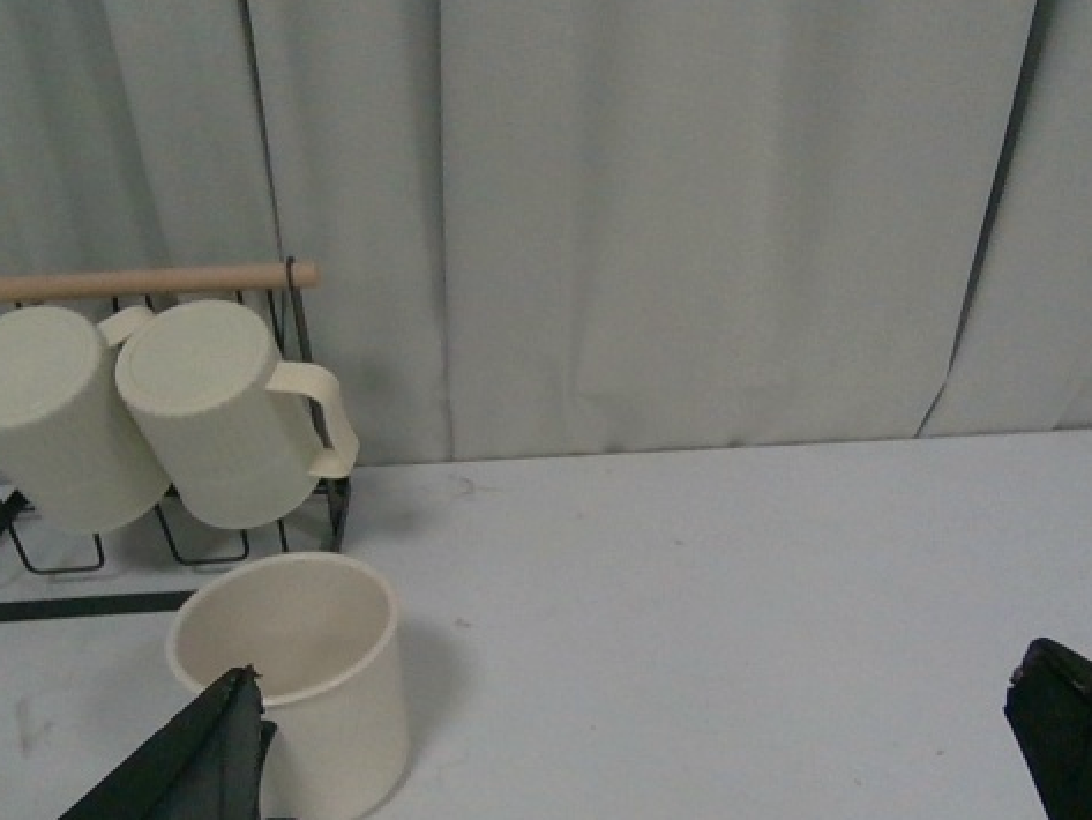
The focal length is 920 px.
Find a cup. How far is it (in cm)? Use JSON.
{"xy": [305, 617], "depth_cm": 43.4}
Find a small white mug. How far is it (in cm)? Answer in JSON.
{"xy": [208, 386], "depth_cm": 42.2}
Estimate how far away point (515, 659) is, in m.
0.481
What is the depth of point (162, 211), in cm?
51.8
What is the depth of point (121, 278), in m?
0.480
